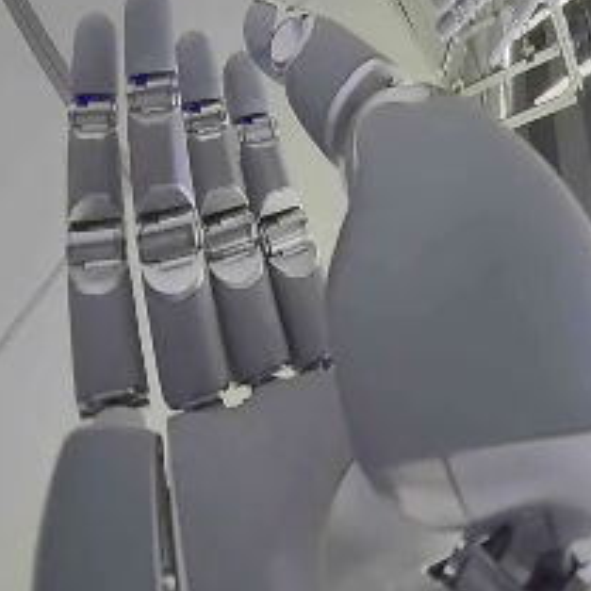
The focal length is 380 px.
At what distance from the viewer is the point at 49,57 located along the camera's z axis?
70.2 cm

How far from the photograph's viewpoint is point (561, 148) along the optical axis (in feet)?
8.23

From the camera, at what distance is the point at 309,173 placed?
1.06m

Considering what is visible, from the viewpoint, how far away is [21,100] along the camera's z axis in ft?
2.37

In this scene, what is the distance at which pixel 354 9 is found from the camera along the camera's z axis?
1.10 m

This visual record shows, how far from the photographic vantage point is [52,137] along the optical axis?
0.78 metres

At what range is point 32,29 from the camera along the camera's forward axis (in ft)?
2.18

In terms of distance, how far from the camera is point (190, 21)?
0.89 m
